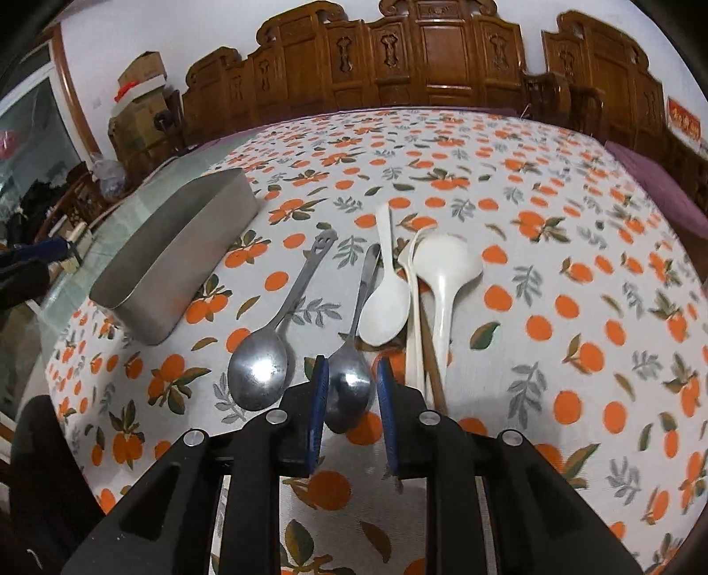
Query: How far are the metal tray @ 177,256 and the brown chopstick @ 431,362 from each other? Give it in cm. Don't use digits.
Result: twenty-one centimetres
Query: How long would a straight line from the surface at 243,257 to the surface at 281,330 be? Give it in cm. Don't use digits.
Result: ten centimetres
Query: Find which of the brown chopstick @ 431,362 and the surface at 135,322 lies farther from the camera.
Result: the surface at 135,322
Query: Calculate the distance from the surface at 316,237 to the surface at 463,374. Give it in cm. Don't use digits.
Result: seventeen centimetres
Query: Work out how far the surface at 273,245 is from the camera's viewpoint. Give it in cm. Don't use digits.
Result: twenty-four centimetres
Query: Where along the depth axis is the metal tray @ 177,256, counting from the camera? Give it in cm. Don't use digits.
Result: twenty centimetres
Query: Now determine: the surface at 463,374 or the surface at 316,237, which is farther from the camera?
Result: the surface at 316,237
